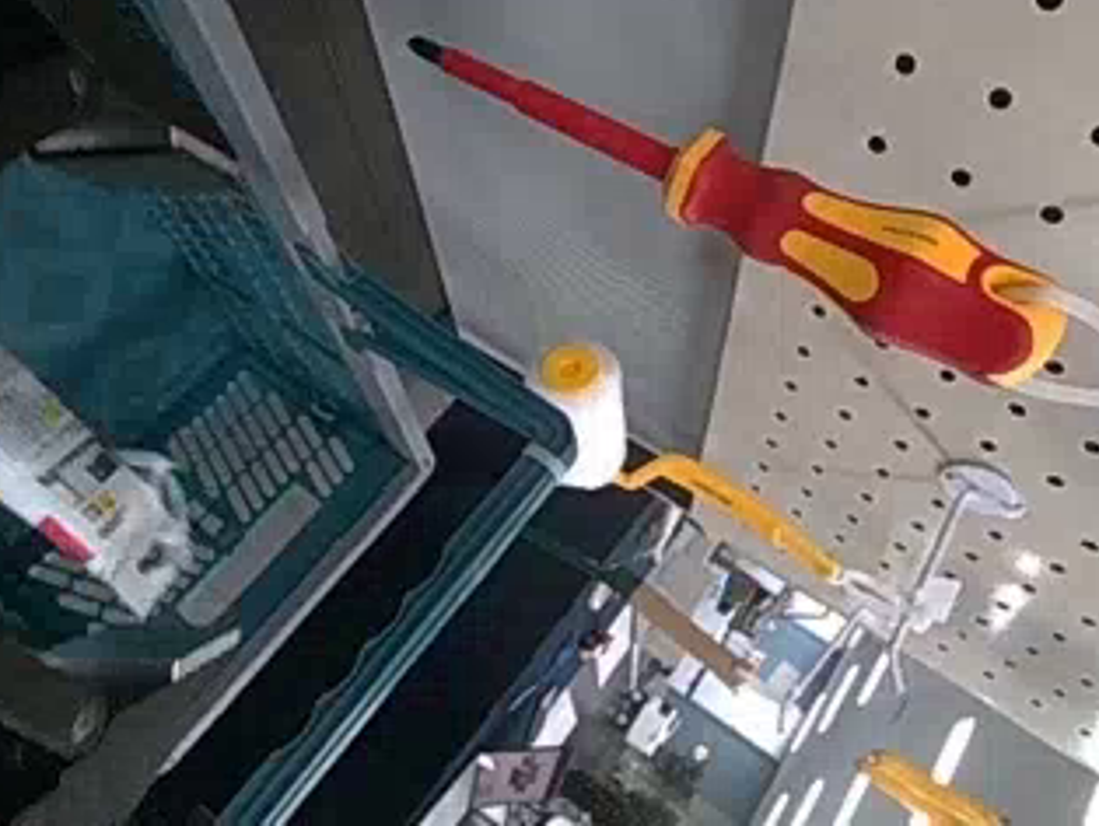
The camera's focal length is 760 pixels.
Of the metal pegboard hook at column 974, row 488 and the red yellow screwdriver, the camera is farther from the metal pegboard hook.
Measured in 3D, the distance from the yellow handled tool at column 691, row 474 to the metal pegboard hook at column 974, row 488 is 5.0 inches.
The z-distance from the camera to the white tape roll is 12.9 inches.
